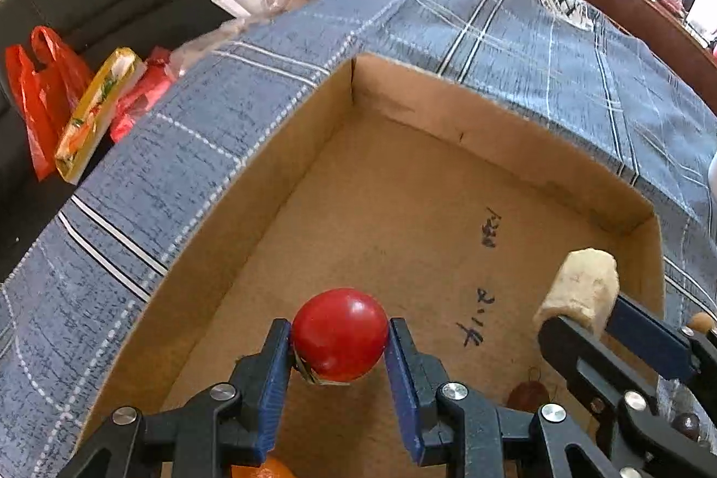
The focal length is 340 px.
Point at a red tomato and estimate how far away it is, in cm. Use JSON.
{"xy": [340, 330], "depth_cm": 10.3}
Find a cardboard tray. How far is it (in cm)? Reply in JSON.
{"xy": [380, 187], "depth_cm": 16.6}
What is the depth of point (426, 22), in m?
0.23
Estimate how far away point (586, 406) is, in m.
0.07
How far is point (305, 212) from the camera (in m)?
0.16
